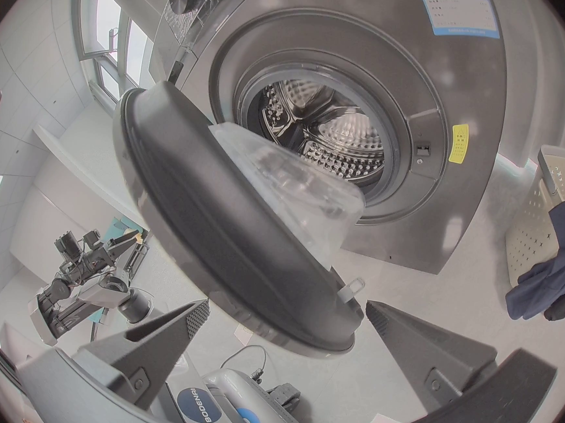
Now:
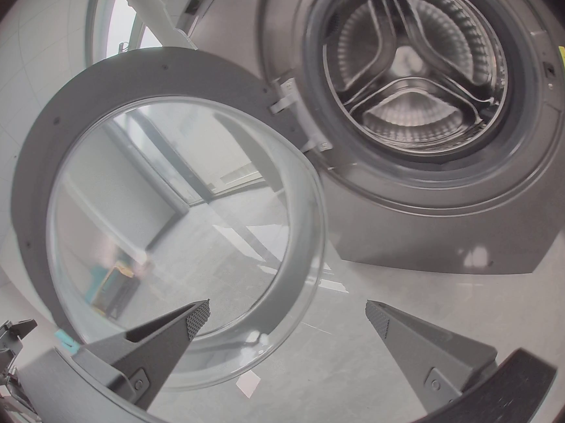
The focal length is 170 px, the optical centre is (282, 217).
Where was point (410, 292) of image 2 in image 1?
[337, 263]
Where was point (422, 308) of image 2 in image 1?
[341, 276]
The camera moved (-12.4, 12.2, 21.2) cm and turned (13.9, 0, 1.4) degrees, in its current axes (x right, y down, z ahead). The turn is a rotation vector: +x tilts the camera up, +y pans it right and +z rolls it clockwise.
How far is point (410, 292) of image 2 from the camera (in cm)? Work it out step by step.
Match in image 1: (337, 263)
Lens distortion: too large to triangulate
Depth ≈ 36.8 cm
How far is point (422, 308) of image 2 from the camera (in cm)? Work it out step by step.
Match in image 1: (341, 276)
Lens distortion: too large to triangulate
Depth ≈ 31.9 cm
